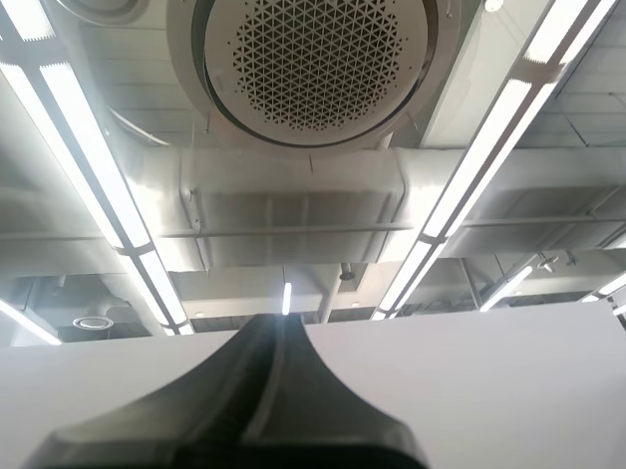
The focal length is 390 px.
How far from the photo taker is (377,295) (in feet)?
15.747

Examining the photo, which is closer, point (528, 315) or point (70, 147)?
point (528, 315)

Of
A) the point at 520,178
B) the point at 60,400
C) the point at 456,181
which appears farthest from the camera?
the point at 520,178

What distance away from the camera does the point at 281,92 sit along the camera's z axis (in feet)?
4.926

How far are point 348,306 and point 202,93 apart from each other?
3904 mm

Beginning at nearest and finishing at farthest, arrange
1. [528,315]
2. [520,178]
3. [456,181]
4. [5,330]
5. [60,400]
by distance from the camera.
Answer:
1. [60,400]
2. [528,315]
3. [456,181]
4. [520,178]
5. [5,330]

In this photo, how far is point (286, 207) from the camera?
245.1cm

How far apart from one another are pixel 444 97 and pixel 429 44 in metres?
1.000

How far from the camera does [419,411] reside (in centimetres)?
64.9

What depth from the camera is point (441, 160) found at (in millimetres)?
2599

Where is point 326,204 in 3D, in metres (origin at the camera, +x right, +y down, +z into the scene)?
(0.087, -0.190, 2.465)

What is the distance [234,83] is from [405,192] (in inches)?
52.97

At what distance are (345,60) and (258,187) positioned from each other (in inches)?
41.69

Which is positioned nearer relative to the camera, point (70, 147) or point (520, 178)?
point (70, 147)

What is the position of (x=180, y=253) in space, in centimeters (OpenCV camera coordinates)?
(-93.3, 13.4, 275.9)

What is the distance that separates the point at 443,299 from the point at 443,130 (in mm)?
3152

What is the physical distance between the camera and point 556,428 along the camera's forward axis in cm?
64.7

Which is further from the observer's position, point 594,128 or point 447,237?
point 594,128

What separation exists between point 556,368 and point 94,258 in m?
2.814

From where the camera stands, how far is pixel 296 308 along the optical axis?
486.2cm

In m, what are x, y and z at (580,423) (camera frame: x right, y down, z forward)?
(0.463, 0.328, 0.656)

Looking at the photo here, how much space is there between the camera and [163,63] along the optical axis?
2564mm

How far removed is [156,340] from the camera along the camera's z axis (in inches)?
26.65
